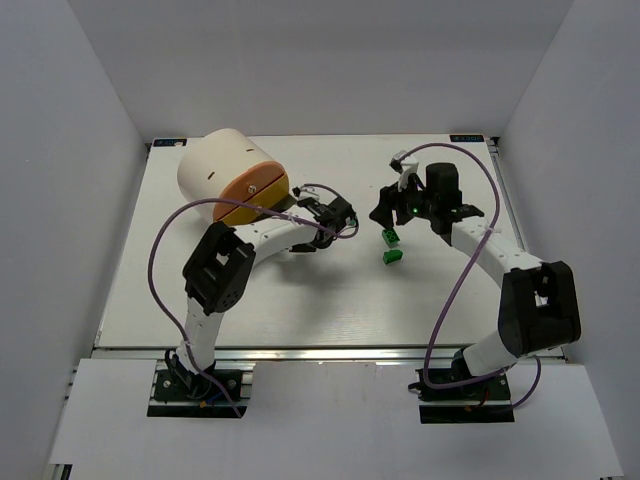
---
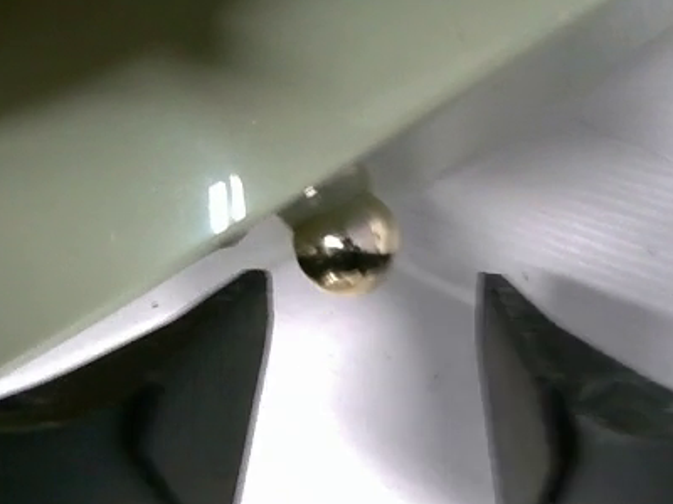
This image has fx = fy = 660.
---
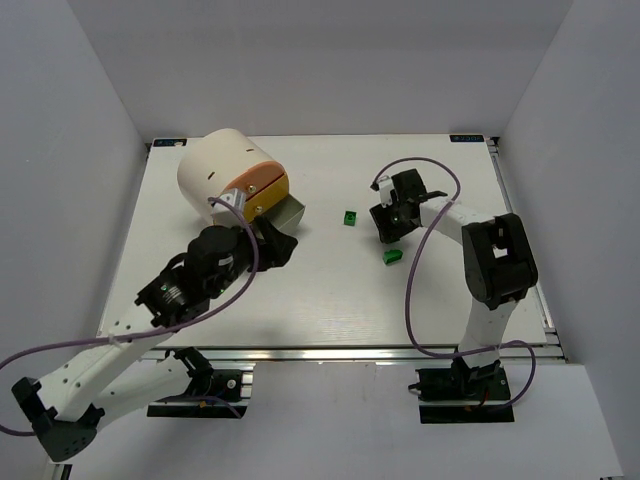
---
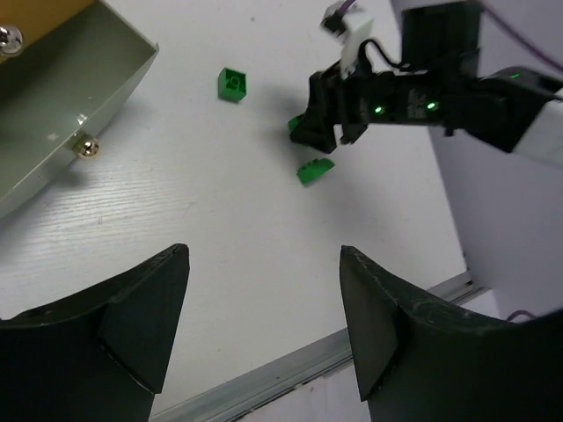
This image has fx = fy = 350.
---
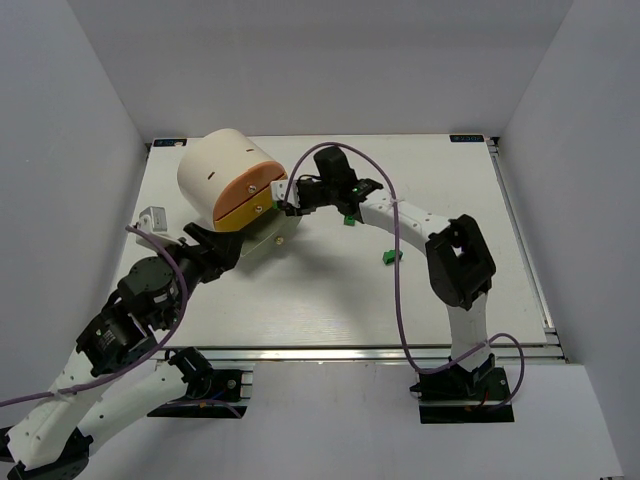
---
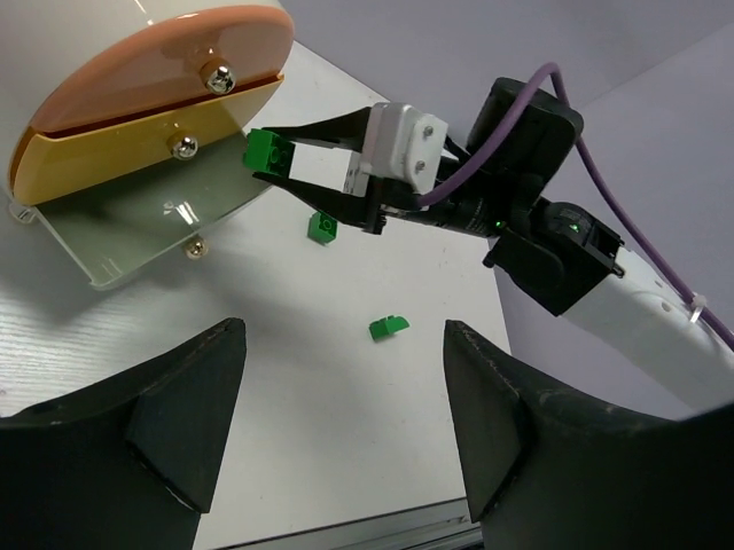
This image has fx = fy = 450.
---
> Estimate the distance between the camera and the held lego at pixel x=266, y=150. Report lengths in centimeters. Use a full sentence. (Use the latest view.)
From the look of it, the held lego at pixel x=266, y=150 is 35.6cm from the camera.
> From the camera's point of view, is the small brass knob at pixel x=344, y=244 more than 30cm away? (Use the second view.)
no
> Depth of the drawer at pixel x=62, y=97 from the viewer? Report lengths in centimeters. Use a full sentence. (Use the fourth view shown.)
The drawer at pixel x=62, y=97 is at a depth of 33.8cm.
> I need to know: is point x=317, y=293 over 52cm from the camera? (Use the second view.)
no
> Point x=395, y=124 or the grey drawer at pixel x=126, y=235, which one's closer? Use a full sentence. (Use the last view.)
Of the grey drawer at pixel x=126, y=235 and point x=395, y=124, the shallower in depth is point x=395, y=124.
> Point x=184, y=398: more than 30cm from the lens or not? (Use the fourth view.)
yes
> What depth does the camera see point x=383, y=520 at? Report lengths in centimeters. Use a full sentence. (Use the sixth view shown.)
From the lens, point x=383, y=520 is about 53.8cm away.
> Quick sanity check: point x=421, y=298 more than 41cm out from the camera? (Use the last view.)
yes
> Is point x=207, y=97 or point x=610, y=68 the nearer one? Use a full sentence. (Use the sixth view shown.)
Measured from the camera, the closer of point x=207, y=97 and point x=610, y=68 is point x=207, y=97.
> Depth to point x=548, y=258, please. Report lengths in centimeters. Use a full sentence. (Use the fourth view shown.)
Point x=548, y=258 appears at a camera distance of 63.8cm.
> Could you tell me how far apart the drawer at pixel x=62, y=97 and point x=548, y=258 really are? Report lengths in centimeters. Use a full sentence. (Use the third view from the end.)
Going straight from the drawer at pixel x=62, y=97 to point x=548, y=258 covers 80.7cm.
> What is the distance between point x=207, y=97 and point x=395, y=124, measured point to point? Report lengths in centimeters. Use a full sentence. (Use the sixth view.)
The segment joining point x=207, y=97 and point x=395, y=124 has a length of 16.1cm.
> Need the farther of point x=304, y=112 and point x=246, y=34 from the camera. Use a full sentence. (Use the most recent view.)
Of point x=304, y=112 and point x=246, y=34, the one farther from the camera is point x=304, y=112.
